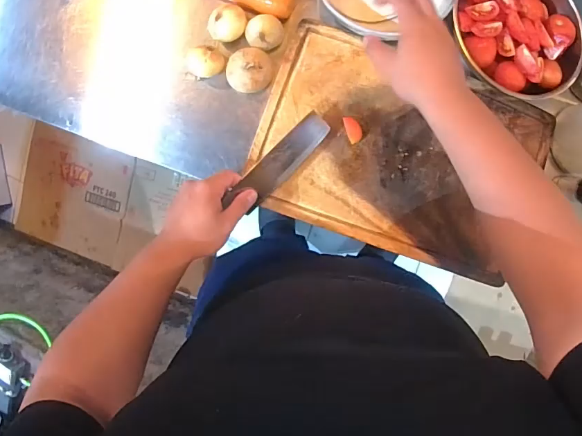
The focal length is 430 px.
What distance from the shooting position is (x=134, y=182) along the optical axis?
1464 millimetres

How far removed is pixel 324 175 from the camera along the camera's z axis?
64.0cm

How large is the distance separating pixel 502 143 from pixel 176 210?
408mm

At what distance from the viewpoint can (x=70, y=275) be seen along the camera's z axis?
1.320 m

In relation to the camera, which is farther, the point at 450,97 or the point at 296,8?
the point at 296,8

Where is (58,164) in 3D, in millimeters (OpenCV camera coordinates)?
(-901, -194, 1472)

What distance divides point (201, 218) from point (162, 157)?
199 mm

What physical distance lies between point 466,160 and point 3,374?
3.448 ft

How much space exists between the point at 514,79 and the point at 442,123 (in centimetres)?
23.3

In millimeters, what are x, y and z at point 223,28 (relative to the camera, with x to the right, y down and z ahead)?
(-106, -290, 608)

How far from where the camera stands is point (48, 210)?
147.7 cm

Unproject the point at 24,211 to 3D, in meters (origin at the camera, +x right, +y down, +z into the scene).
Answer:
(-1.082, -0.014, 1.493)

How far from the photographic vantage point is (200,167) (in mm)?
684

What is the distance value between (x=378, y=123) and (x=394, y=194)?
0.365 ft

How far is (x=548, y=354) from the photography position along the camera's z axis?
1.031 ft

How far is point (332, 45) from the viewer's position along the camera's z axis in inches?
24.17

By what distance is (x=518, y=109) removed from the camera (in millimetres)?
598

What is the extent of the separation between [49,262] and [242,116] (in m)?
1.107

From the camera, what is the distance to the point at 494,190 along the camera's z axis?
1.249 feet
